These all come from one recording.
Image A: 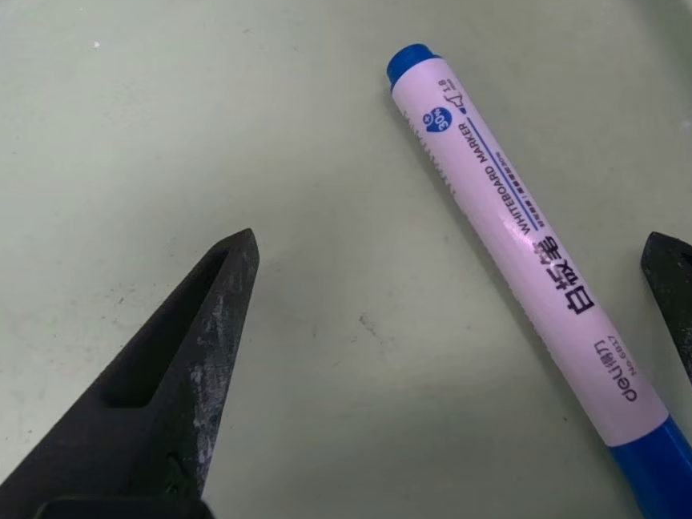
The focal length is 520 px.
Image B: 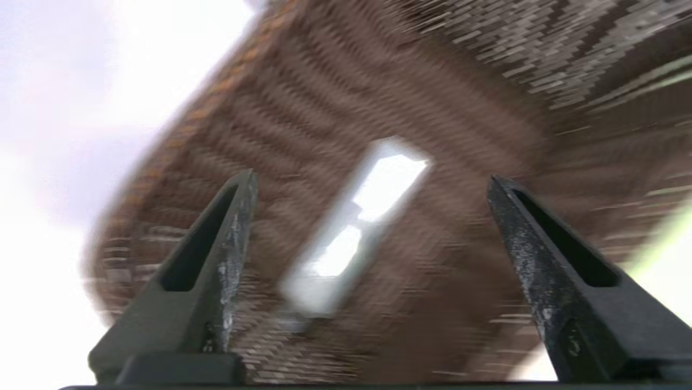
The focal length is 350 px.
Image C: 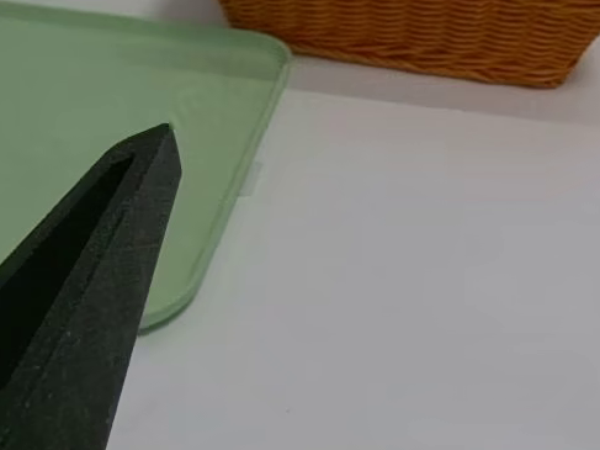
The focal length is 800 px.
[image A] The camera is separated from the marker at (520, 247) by 11.4 cm.
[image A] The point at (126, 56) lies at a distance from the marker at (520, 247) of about 13.4 cm.
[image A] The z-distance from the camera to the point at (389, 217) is 13.9 cm.
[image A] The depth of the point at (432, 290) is 13.3 cm.
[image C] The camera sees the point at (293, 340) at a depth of 32.8 cm.
